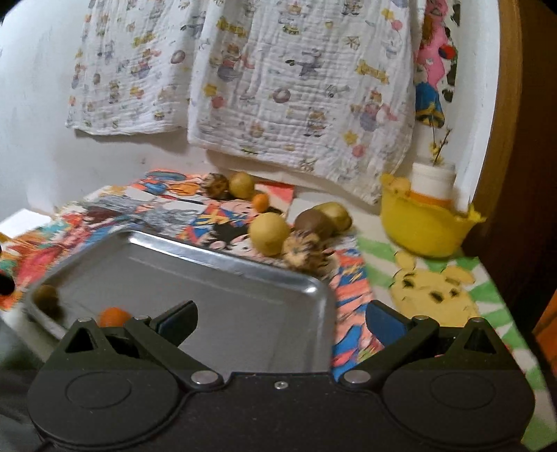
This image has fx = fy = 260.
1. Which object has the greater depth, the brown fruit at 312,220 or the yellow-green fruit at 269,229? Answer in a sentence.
The brown fruit is the more distant one.
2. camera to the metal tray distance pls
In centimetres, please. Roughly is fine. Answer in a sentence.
That's 24 cm.
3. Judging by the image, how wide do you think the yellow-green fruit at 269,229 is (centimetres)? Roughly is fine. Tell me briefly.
roughly 5 cm
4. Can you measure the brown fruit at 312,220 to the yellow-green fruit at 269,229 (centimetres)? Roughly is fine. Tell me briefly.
Straight line: 8 cm.
